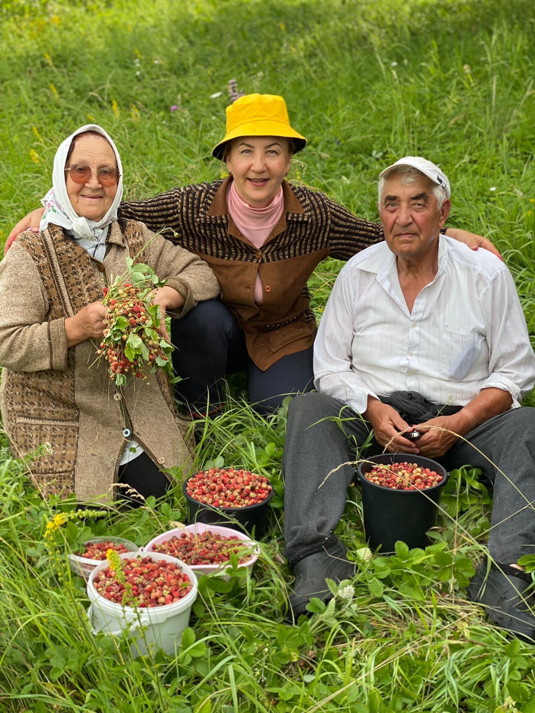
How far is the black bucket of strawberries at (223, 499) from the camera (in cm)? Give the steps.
Opposite edges: (183, 488), (267, 508)
True size ≈ 31.4 cm
Apparent size = √((267 − 183)² + (508 − 488)²) = 86 px
Focal length ≈ 760 px
Distance from the camera = focal length × true size ÷ apparent size = 760 × 31.4 ÷ 86 = 277.5 cm
